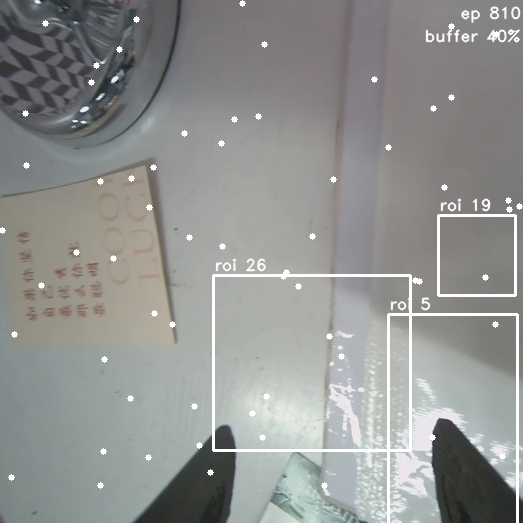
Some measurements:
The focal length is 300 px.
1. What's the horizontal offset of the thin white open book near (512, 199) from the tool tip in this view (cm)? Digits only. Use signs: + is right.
8.4
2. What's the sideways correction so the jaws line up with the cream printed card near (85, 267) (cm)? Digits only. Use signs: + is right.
-16.0
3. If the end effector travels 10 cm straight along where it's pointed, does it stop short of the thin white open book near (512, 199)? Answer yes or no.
No.
